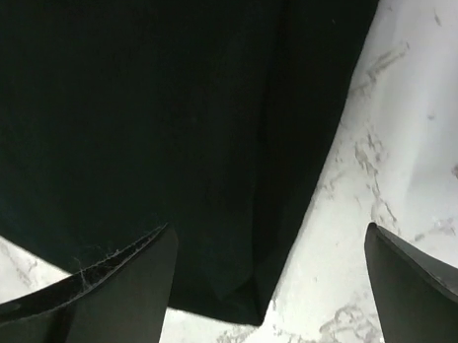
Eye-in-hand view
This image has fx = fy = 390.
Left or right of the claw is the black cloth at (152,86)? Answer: left
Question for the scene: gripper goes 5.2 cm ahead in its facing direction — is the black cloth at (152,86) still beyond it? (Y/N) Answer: Y
